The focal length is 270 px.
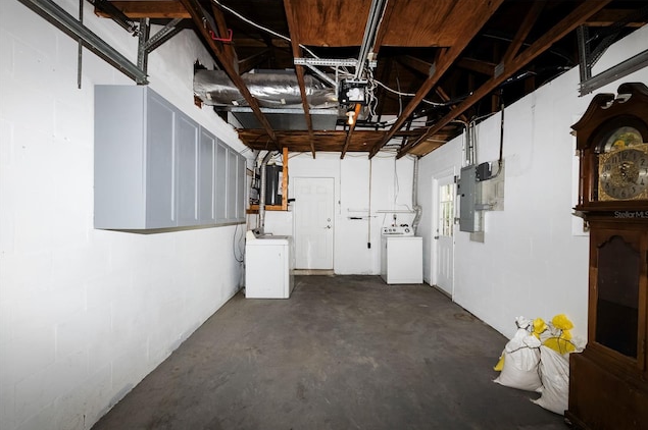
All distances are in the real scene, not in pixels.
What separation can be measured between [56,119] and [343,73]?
183 centimetres

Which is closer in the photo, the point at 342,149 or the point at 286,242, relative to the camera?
the point at 286,242

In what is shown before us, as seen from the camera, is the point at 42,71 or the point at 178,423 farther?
the point at 178,423

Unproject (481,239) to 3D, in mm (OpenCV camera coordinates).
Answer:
(1860, 293, 3152)

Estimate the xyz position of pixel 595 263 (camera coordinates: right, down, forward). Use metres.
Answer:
(1.59, 0.28, 1.56)

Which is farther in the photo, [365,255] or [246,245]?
[365,255]

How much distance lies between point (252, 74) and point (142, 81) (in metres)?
0.97

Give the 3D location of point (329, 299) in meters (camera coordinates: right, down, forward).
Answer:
(0.08, 1.23, 3.92)

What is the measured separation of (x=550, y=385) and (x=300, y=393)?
1650 millimetres

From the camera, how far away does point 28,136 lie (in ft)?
3.86

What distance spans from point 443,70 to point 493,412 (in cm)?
241

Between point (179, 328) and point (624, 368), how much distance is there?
10.3 feet

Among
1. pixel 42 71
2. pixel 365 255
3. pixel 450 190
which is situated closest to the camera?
pixel 42 71

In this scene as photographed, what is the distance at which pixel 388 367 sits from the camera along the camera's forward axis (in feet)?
7.22

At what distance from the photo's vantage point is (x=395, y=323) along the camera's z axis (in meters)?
3.07

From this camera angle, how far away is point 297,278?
5.07 meters

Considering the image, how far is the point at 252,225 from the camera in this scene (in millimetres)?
4992

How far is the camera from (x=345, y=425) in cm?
160

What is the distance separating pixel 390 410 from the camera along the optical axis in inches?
68.3

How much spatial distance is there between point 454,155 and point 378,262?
251 centimetres

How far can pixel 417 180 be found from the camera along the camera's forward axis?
517cm

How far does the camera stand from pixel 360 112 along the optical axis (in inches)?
114

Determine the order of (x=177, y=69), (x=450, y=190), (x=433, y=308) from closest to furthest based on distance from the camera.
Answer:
(x=177, y=69) → (x=433, y=308) → (x=450, y=190)
